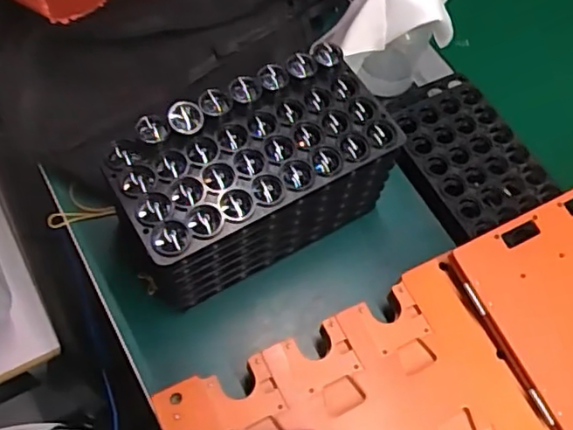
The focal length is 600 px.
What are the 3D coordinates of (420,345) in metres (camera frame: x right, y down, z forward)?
(0.097, 0.095, 0.431)

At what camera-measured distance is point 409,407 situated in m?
0.410

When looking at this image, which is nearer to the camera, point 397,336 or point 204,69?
point 397,336

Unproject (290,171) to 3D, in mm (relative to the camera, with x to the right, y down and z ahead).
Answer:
(3, -29, 407)

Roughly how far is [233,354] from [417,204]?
7.85 inches

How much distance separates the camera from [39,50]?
0.517 metres

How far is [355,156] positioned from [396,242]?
11.3cm

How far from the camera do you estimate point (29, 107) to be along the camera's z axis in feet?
1.732

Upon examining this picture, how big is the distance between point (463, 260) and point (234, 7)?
0.318m

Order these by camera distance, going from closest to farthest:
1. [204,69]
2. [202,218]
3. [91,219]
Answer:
[202,218] → [91,219] → [204,69]

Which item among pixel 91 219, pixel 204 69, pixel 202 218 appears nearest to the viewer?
pixel 202 218

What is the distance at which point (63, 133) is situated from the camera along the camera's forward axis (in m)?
0.510

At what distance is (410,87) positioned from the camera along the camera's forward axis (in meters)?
0.565

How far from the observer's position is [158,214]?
0.385 meters

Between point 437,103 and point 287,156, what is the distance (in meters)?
0.194

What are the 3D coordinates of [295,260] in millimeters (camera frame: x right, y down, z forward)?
(8, 38, 496)

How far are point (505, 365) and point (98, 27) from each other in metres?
0.438

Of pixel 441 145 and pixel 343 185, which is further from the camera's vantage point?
pixel 441 145

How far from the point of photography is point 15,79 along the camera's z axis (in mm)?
540

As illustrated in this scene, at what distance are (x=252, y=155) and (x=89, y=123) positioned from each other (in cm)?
17.0

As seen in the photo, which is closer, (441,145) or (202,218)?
(202,218)

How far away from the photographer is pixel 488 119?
1.777 ft

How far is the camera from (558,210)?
45.6 centimetres
